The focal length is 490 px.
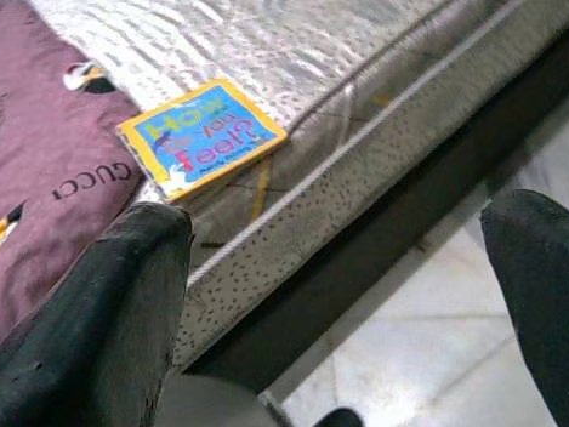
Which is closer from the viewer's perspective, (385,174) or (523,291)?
(523,291)

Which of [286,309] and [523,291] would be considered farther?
[286,309]

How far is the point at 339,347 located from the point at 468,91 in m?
0.456

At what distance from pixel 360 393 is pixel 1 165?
619 mm

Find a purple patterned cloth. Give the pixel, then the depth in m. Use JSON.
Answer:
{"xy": [6, 198], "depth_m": 0.654}

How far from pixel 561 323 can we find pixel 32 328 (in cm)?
7.5

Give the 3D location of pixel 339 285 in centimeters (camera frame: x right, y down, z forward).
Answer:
(8.6, 11.2, 77.9)

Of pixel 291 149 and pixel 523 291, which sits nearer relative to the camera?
pixel 523 291

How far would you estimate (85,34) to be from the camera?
0.899 metres

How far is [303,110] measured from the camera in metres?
0.608

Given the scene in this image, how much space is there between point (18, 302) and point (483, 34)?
0.658 meters

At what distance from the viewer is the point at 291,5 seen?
0.746m

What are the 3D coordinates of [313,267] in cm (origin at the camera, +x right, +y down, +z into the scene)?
(4.3, 7.8, 72.3)

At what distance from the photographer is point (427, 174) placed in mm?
769

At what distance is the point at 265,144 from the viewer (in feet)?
1.906

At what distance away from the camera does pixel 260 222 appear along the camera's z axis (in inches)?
23.89

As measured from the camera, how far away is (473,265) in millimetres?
833

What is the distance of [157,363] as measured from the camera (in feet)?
0.283
